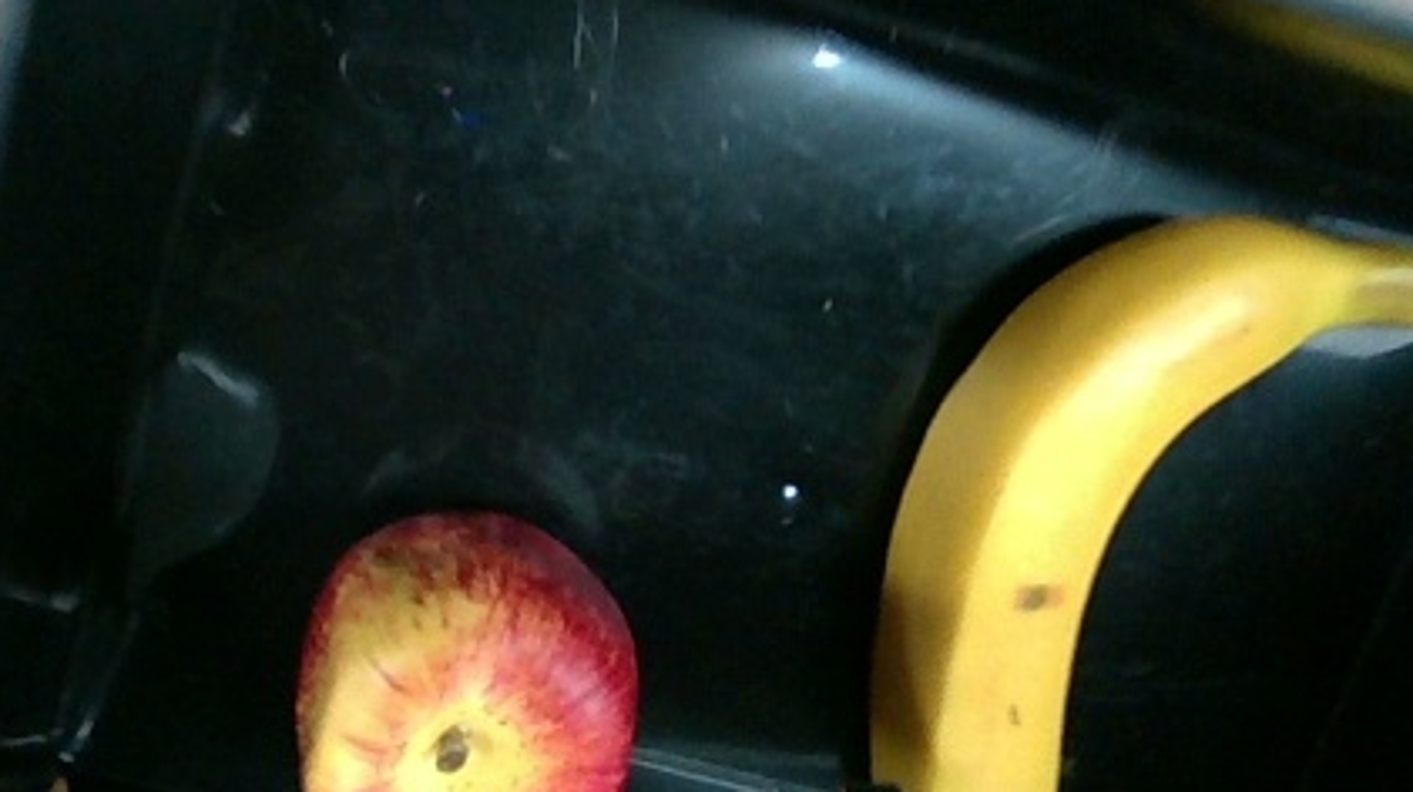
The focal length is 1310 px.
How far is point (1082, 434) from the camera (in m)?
0.262
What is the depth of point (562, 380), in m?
0.294
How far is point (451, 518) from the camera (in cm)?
28.2
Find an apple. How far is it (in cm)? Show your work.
Location: (468, 706)
Opposite edges: (297, 706), (636, 706)
Apparent span = 636 - 297 = 339 px
Physical span ~ 6.5 cm
Depth = focal length * physical span / apparent span = 1310 * 6.5 / 339 = 25.1 cm
